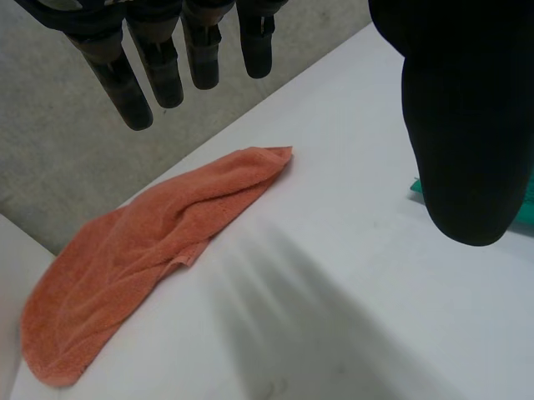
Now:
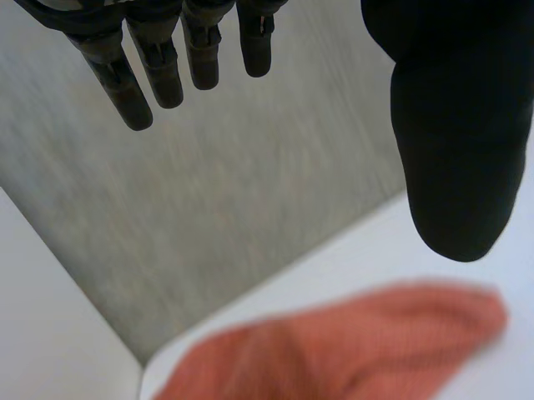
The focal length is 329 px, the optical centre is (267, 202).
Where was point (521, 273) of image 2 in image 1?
[317, 133]
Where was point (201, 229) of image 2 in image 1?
[87, 132]
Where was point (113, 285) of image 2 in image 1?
[11, 189]
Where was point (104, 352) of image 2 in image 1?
[12, 243]
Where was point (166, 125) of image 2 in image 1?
[25, 28]
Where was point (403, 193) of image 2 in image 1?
[277, 88]
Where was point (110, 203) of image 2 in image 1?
out of view
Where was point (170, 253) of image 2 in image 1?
[62, 157]
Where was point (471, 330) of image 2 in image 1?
[259, 169]
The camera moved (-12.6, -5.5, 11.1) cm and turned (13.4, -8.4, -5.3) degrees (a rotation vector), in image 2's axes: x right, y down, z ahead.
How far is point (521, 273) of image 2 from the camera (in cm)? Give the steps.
In image 1: (317, 133)
Lens distortion: small
With the camera's turn undone = (317, 133) rotated by (-13.4, 8.4, 5.3) degrees = (369, 217)
Shift in x = 369 - 521 = -152 px
Pixels from centre = 369 - 267 = 102 px
Depth = (focal length * move right - pixels from centre * move ahead) / shift = (329 * (-12.6) - 102 * 11.1) / (-152) = (-4145.4 - 1132.2) / (-152) = -5277.6 / (-152) = 34.7 cm
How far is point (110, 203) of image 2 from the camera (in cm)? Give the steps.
In image 1: out of view, so can't triangulate
Depth ≈ 52.9 cm
